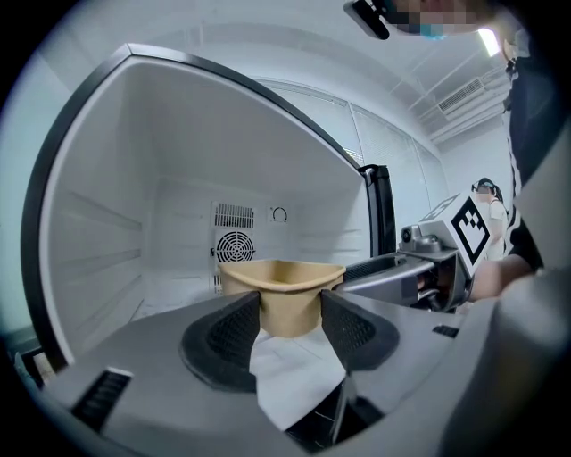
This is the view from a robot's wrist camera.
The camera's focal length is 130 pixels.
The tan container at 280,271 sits 18.4 cm from the camera.
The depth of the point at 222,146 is 14.4 cm.
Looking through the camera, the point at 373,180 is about 24.9 cm away.
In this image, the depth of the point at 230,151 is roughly 15.5 cm.
